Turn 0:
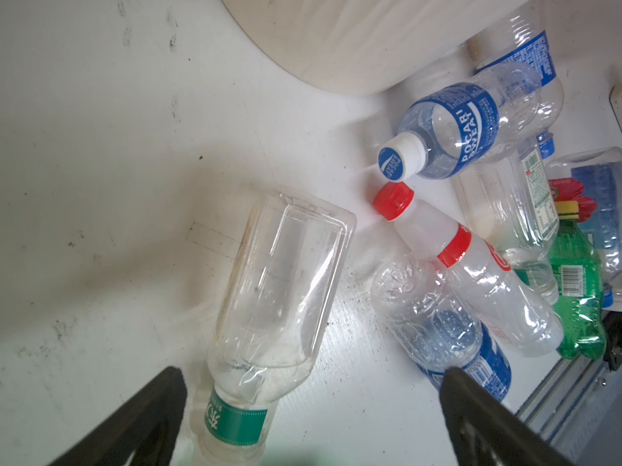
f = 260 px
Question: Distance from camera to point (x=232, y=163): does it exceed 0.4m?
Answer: No

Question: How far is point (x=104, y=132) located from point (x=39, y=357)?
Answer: Approx. 0.119m

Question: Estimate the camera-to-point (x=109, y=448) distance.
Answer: Approx. 0.062m

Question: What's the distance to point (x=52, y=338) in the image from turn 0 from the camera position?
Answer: Approx. 0.143m

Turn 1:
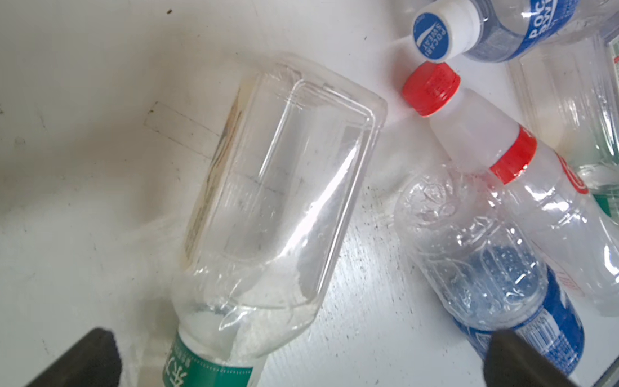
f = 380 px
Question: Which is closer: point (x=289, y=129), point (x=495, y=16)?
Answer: Point (x=289, y=129)

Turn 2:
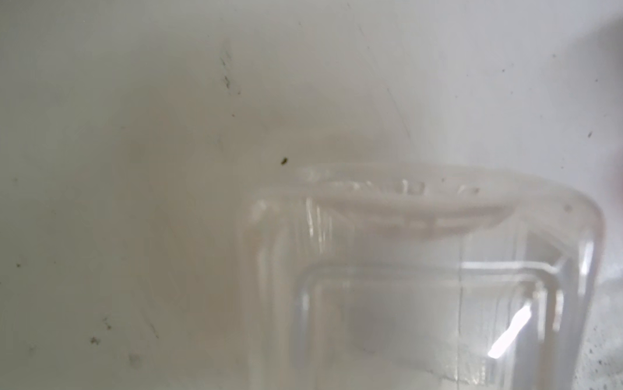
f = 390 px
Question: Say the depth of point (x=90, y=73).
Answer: Approx. 0.144m

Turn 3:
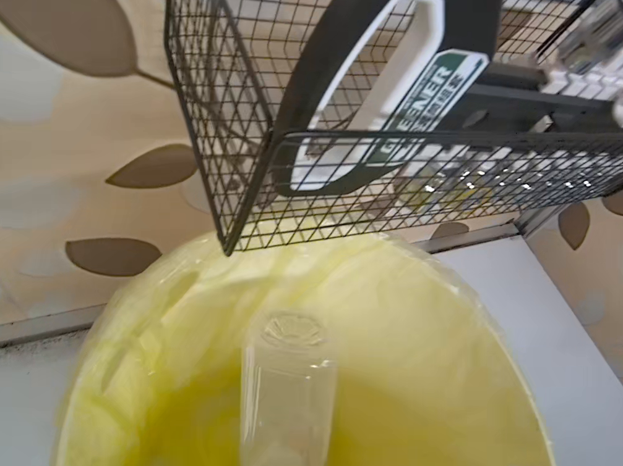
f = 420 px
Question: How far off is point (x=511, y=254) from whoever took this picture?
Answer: Approx. 0.760m

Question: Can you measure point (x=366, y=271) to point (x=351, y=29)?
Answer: Approx. 0.182m

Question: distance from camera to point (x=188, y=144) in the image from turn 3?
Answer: Approx. 0.371m

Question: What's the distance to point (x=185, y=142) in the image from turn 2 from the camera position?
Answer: Approx. 0.141m

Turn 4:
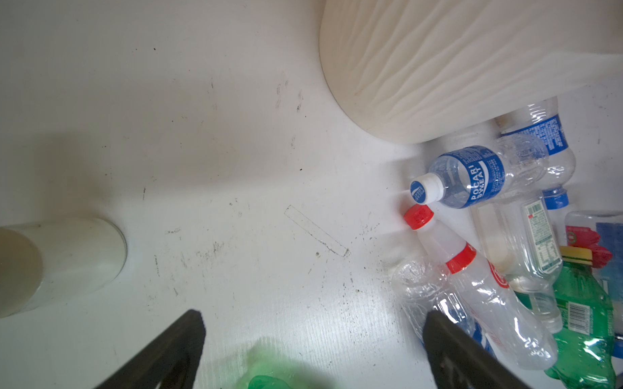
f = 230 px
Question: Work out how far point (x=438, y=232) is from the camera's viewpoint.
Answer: Approx. 0.254m

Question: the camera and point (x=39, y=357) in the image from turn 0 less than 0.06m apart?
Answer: No

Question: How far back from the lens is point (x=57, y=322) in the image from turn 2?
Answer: Approx. 0.147m

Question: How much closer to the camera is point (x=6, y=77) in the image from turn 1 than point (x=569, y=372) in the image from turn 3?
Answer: 0.512m

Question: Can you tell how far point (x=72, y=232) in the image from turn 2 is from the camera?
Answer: Approx. 0.145m

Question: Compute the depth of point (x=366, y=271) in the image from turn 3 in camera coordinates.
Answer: Approx. 0.309m

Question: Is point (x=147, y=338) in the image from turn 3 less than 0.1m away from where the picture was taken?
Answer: No

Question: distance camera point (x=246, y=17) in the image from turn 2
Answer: Approx. 0.138m

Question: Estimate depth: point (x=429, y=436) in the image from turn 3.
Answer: Approx. 0.323m

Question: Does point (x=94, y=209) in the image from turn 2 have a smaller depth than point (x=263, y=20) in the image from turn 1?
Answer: Yes

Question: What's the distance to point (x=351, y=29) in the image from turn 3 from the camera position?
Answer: Approx. 0.157m

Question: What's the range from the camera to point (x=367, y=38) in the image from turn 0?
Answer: Approx. 0.148m

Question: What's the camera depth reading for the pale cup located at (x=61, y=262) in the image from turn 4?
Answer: Approx. 0.152m

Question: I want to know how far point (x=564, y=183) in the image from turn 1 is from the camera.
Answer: Approx. 0.223m

